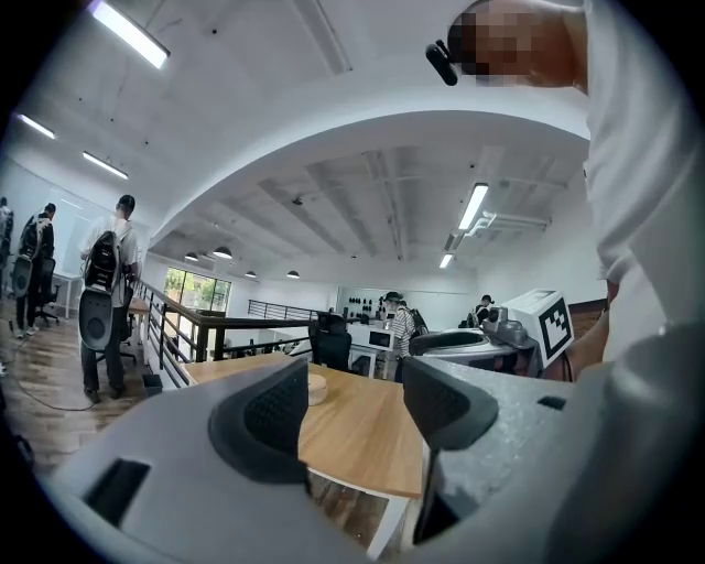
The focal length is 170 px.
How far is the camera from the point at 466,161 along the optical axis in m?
1.842

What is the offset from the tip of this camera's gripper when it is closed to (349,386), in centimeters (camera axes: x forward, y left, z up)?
(78.7, 4.0, -59.1)

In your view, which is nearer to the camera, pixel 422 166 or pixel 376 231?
pixel 422 166

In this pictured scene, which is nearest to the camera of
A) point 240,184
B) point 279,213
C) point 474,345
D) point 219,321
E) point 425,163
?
point 474,345

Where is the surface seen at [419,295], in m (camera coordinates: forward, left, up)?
(5.437, -2.176, -0.575)

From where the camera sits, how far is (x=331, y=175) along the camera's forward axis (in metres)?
2.856

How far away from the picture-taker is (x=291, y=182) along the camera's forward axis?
316.9cm

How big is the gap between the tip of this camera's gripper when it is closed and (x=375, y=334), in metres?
1.974

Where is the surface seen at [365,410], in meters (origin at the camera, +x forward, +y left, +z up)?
(0.645, -0.046, -0.603)

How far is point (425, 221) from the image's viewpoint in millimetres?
3695

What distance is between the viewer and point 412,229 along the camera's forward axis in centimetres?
416.0

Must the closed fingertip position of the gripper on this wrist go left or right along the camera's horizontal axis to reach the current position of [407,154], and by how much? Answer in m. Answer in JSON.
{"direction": "right", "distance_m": 0.753}

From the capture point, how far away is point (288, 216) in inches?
176.74

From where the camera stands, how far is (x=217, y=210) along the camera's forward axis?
12.727 feet

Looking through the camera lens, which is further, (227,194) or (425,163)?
(425,163)

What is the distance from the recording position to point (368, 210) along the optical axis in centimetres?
384.9

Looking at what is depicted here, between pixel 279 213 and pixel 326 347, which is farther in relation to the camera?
pixel 279 213

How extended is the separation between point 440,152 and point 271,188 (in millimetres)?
3505

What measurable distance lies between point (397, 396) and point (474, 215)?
2.728 metres

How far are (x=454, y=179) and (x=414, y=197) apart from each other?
2.832ft

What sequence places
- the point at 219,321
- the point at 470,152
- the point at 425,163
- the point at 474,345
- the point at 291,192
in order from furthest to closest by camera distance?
the point at 291,192, the point at 425,163, the point at 470,152, the point at 219,321, the point at 474,345

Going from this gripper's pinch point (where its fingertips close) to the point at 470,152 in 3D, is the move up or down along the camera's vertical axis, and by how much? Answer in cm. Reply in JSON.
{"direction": "up", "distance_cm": 179.0}

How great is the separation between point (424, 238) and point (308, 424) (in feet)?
15.831

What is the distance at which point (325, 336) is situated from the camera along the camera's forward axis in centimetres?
154.4

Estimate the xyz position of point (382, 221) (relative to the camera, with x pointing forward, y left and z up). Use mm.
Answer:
(4198, -724, 1494)

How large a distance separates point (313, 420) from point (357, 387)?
0.416 m

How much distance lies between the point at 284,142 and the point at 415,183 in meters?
2.429
